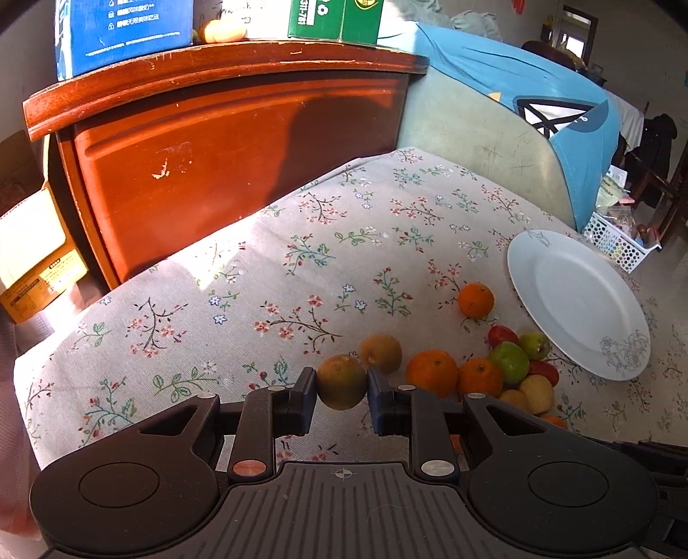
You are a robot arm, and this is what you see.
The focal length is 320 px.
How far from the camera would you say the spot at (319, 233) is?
~0.302 meters
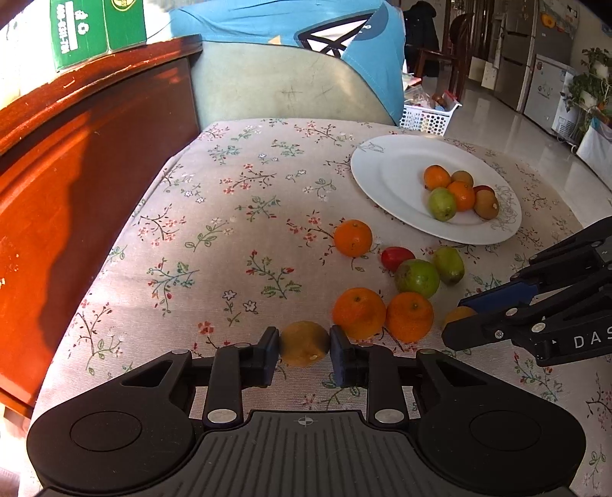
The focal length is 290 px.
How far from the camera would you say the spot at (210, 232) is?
~0.247 meters
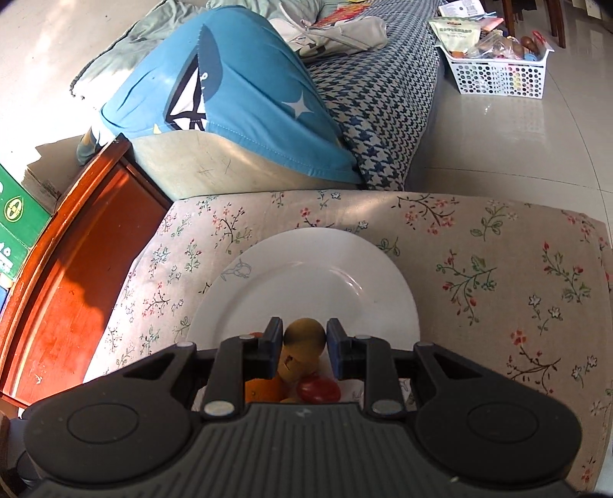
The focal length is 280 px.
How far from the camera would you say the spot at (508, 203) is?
~0.189 meters
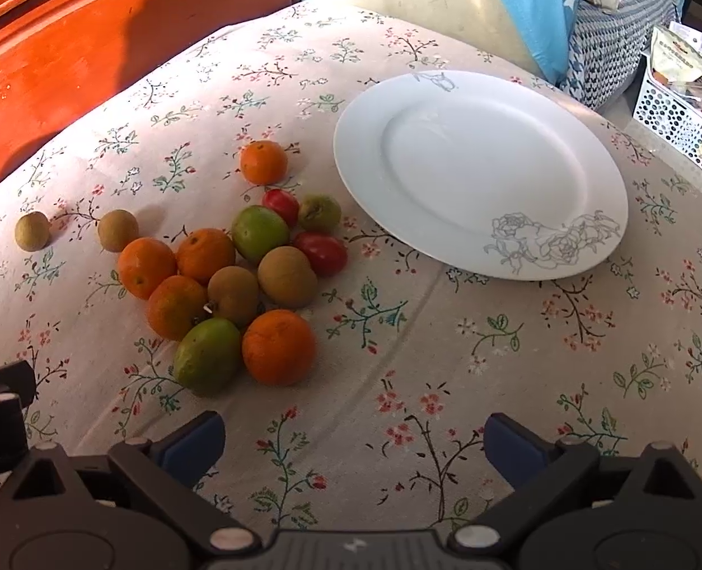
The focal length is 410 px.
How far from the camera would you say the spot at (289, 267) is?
~0.198 meters
